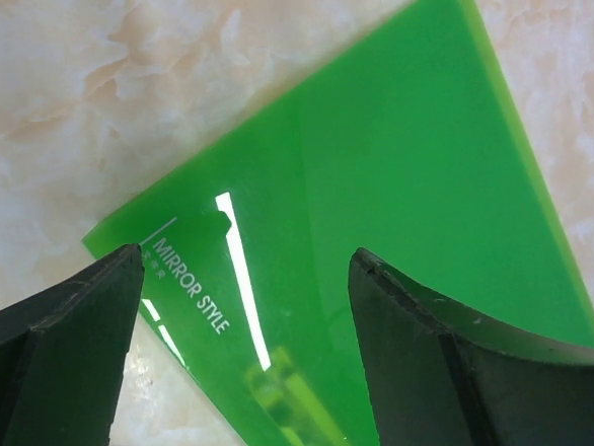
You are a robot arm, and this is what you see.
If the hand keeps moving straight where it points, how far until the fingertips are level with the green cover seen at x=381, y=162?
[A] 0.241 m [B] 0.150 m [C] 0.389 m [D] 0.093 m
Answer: [D] 0.093 m
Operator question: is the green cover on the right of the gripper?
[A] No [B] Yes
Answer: [B] Yes
